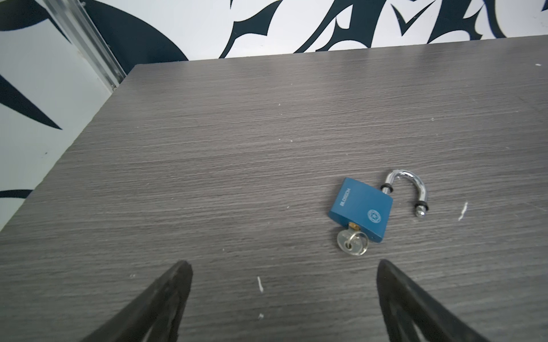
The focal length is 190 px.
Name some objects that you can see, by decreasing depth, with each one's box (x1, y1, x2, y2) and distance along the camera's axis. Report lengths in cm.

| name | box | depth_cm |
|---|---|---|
| blue padlock | [328, 170, 428, 255] | 16.1 |
| silver key | [337, 223, 369, 256] | 15.2 |

